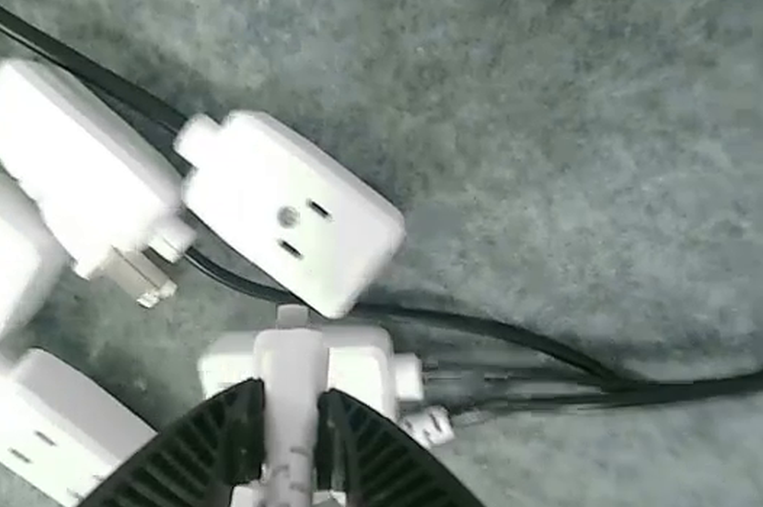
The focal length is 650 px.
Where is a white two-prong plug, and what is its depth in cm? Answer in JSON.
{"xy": [105, 189], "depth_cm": 16.3}
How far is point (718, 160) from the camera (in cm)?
15.5
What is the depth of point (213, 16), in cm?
16.6
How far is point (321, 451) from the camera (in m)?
0.128
